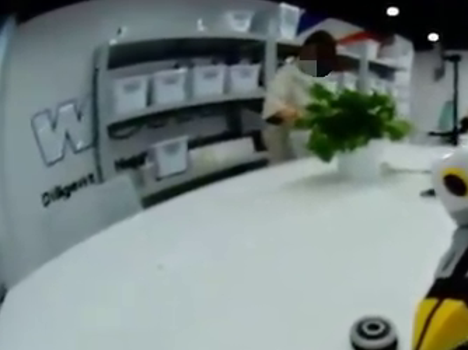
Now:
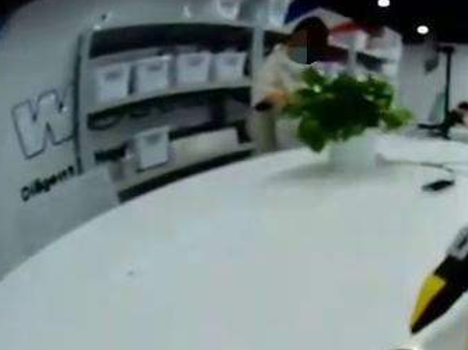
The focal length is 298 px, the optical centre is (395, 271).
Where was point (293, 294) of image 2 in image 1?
[297, 282]
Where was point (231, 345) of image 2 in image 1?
[245, 318]
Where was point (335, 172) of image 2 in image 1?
[343, 181]
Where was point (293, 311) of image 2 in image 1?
[295, 294]
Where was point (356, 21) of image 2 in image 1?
[367, 30]
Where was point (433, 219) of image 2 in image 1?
[429, 225]
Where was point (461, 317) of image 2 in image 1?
hidden
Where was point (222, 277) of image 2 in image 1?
[239, 270]
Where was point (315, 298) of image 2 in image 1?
[314, 285]
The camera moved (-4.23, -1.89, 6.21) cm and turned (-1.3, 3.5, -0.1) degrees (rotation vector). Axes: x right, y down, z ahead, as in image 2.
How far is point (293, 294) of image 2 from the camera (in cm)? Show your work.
Match in image 1: (297, 282)
Lens distortion: too large to triangulate
Depth by eye: about 29.4 cm
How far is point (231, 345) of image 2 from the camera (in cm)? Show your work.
Match in image 1: (245, 318)
Lens distortion: too large to triangulate
Depth by eye: about 22.4 cm
